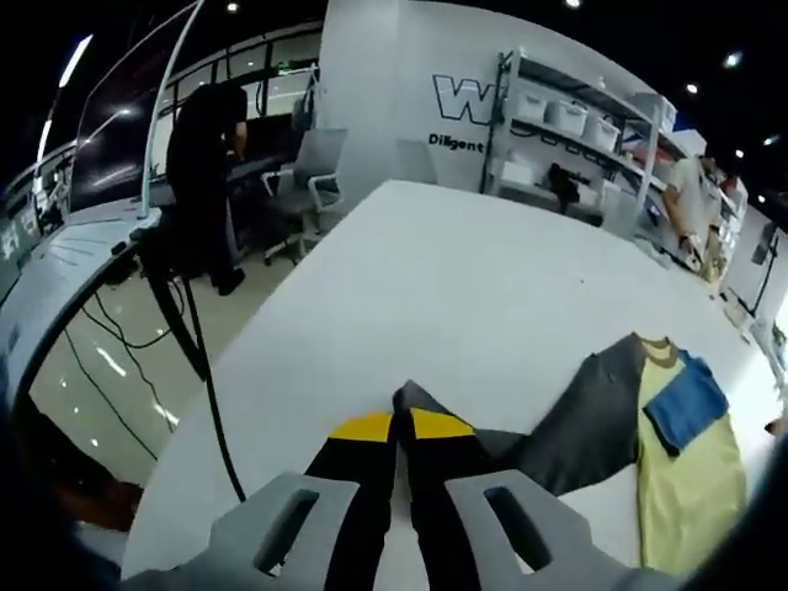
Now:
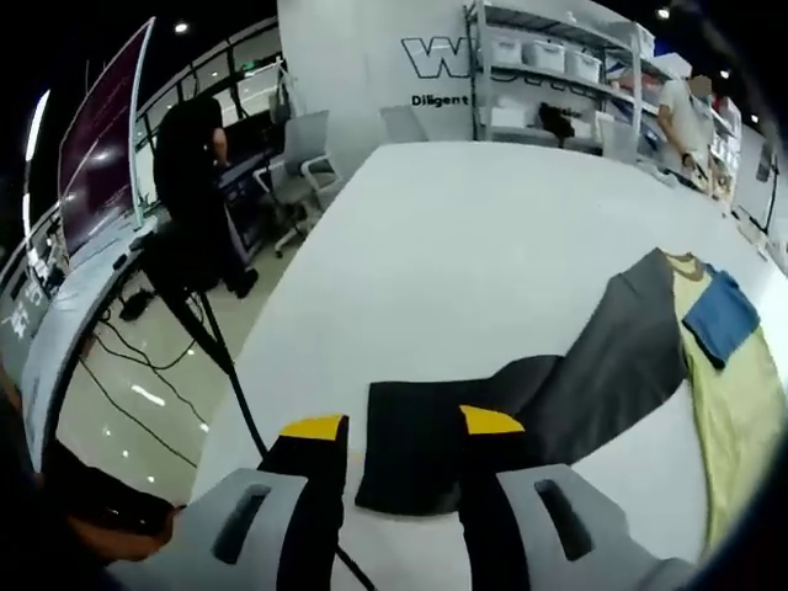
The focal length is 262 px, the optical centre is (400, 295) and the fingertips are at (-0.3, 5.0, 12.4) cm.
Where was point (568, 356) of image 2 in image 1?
[530, 435]
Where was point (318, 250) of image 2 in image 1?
[312, 271]
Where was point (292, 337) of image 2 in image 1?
[274, 358]
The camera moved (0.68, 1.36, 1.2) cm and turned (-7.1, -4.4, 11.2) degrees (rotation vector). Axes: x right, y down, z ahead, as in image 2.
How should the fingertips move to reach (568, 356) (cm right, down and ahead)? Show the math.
In image 1: (530, 435)
Lens distortion: large, but it has little effect on this depth
Corrected for the turn = (530, 435) rotated by (7.1, 4.4, -11.2) degrees = (570, 372)
Parallax in y = 372 - 356 = 16 px
Pixels from centre = 372 - 295 = 77 px
Depth = (focal length * move down - pixels from centre * move ahead) / parallax = (262 * 1.36 - 77 * 1.2) / 16 = (356.32 - 92.4) / 16 = 263.92 / 16 = 16.5 cm
Right of the camera: about 12.7 cm
Down from the camera: about 4.6 cm
From the fingertips = (right, down, depth) - fingertips = (12.7, 4.6, 16.5) - (-0.3, 5.0, 12.4) = (13.0, -0.4, 4.1) cm
Between the fingers? no
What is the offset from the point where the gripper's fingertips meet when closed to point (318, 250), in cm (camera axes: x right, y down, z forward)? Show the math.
In image 1: (312, 271)
Lens distortion: too large to triangulate
Depth: about 32.9 cm
Right of the camera: about -10.8 cm
Down from the camera: about -5.9 cm
From the fingertips = (right, down, depth) - fingertips = (-10.8, -5.9, 32.9) - (-0.3, 5.0, 12.4) = (-10.5, -10.9, 20.5) cm
Between the fingers? no
